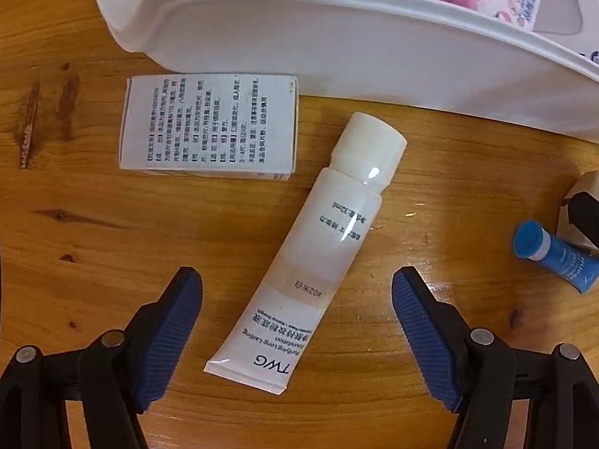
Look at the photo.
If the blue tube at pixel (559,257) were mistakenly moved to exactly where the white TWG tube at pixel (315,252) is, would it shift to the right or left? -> left
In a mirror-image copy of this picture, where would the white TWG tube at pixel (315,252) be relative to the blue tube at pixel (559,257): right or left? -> right
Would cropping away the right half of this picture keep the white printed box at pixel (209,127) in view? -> yes
